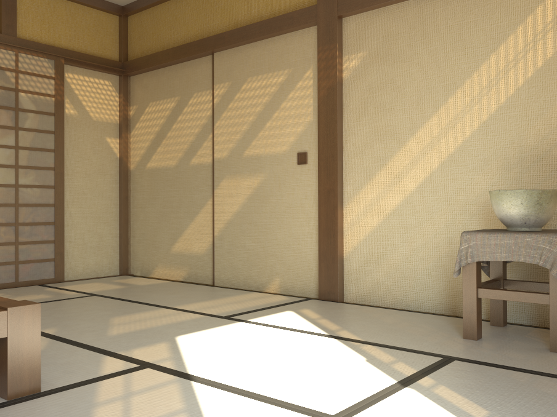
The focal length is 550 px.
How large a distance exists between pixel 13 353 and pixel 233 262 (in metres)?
3.05

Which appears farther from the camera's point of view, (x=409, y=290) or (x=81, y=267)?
(x=81, y=267)

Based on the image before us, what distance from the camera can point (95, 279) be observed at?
221 inches

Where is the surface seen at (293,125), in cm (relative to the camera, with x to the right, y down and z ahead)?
(13, -70, 461)

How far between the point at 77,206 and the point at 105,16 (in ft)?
6.94

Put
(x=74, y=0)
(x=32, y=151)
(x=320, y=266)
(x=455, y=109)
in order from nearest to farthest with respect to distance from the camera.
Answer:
(x=455, y=109)
(x=320, y=266)
(x=32, y=151)
(x=74, y=0)

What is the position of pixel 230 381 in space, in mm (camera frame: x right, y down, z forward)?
(-199, 721, 2275)

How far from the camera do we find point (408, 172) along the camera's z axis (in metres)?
3.93

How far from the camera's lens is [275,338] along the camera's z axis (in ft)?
9.95

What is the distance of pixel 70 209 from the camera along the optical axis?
222 inches

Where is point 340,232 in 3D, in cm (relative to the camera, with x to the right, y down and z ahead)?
(48, 18, 425)

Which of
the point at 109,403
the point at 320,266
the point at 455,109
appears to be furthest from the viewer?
the point at 320,266

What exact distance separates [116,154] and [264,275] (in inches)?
95.0

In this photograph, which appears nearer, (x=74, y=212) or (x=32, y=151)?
(x=32, y=151)

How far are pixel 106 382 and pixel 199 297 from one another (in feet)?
7.12

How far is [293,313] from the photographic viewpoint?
374 centimetres

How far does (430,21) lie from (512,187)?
1.30 m

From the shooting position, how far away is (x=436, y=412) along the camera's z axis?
6.33 ft

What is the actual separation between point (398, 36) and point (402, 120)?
0.62 metres

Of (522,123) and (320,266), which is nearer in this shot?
(522,123)

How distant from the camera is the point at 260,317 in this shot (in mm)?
3638

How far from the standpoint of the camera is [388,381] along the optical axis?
2.28 m

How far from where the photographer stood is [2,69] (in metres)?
5.00
